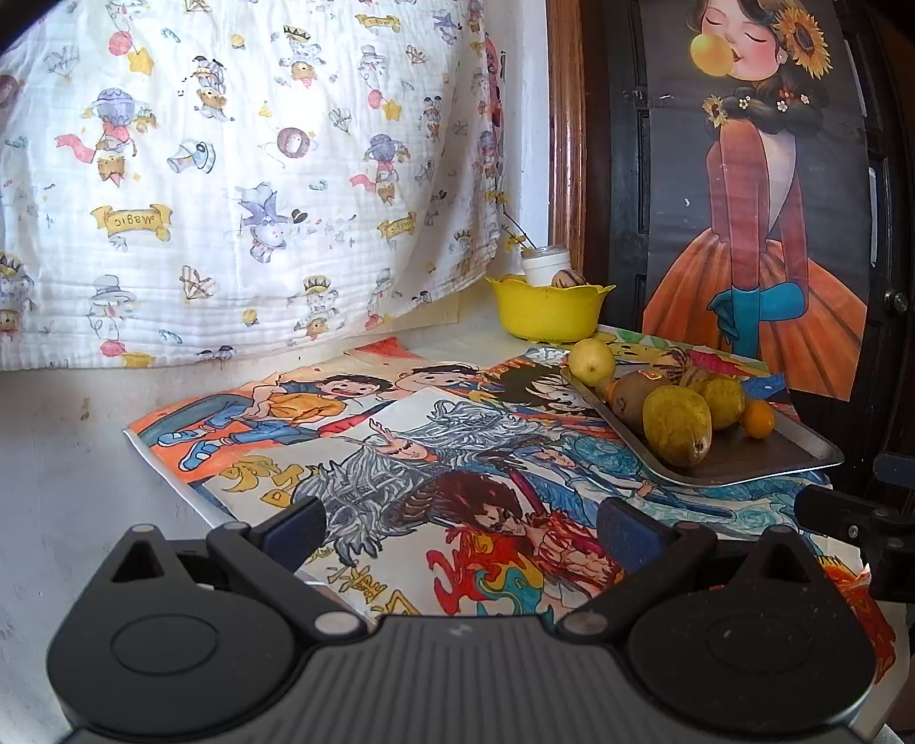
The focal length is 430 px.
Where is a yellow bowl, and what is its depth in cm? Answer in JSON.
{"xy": [535, 313], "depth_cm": 65.0}
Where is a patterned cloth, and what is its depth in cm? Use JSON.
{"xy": [223, 179], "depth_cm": 29.1}
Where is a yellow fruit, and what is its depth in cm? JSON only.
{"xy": [675, 414], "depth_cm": 27.4}
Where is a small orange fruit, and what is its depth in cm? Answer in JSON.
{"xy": [758, 422], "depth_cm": 31.6}
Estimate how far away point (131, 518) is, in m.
0.301
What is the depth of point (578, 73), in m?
0.659
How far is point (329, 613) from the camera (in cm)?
6.2
